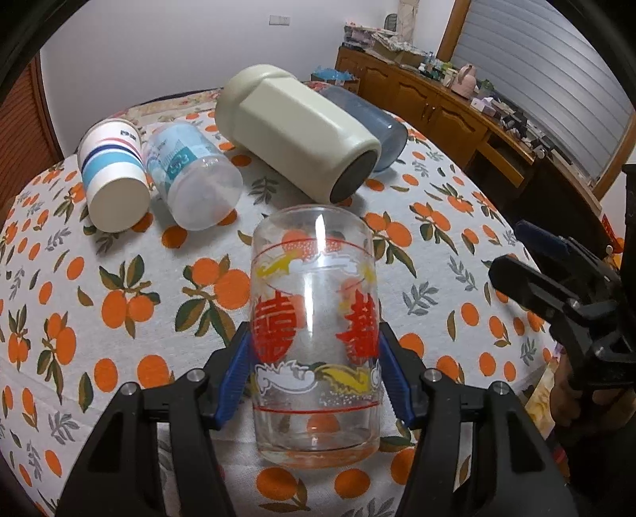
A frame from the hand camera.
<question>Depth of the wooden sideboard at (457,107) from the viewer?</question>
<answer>It's about 0.979 m away.</answer>
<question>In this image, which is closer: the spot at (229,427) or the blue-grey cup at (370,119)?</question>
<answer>I'd say the spot at (229,427).</answer>
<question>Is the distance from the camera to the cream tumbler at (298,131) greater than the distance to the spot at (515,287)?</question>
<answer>Yes</answer>
